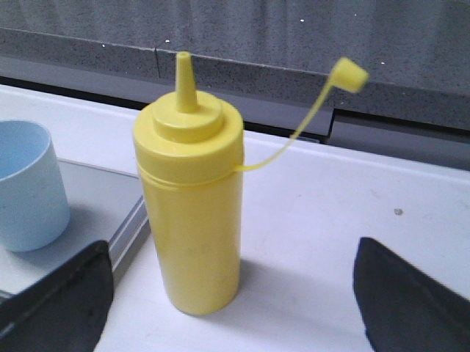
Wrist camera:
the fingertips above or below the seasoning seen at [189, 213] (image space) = below
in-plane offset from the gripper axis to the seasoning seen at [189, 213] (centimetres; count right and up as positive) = -2.7, -2.1
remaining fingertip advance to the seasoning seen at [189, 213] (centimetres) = 7.7
